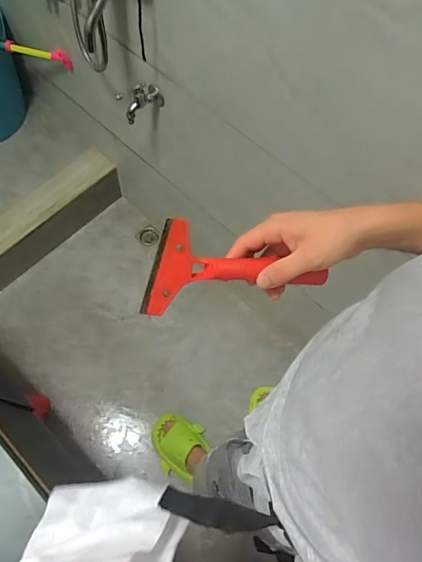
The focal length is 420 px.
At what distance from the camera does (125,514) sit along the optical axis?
1.554ft

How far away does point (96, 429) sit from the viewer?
135.5 centimetres

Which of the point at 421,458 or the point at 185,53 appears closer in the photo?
the point at 421,458

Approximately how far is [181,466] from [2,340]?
2.407ft

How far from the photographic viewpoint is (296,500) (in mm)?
420

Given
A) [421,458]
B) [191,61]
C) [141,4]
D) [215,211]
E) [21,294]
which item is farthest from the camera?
[21,294]

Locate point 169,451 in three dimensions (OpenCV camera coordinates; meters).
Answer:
(-0.130, 0.525, 1.293)

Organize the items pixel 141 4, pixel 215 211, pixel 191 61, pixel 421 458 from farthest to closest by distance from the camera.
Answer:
pixel 215 211, pixel 191 61, pixel 141 4, pixel 421 458

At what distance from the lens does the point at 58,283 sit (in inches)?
61.45

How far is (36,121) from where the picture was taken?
160.5 cm

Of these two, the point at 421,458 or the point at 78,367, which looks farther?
the point at 78,367

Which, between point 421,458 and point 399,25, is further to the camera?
point 399,25

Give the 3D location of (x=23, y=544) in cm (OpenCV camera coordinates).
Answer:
(-26.5, 37.1, 58.5)

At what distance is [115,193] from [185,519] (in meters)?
1.379

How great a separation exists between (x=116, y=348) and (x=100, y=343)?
61 mm

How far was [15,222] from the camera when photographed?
4.546 feet

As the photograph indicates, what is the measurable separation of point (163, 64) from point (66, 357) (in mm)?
987

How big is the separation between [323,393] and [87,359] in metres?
1.200

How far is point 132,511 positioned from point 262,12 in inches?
31.13

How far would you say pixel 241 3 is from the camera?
2.493 feet

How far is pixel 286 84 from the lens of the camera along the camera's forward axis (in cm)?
73.8

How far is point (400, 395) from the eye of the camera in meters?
0.270

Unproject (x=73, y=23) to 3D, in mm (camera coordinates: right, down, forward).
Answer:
(-357, -669, 1063)
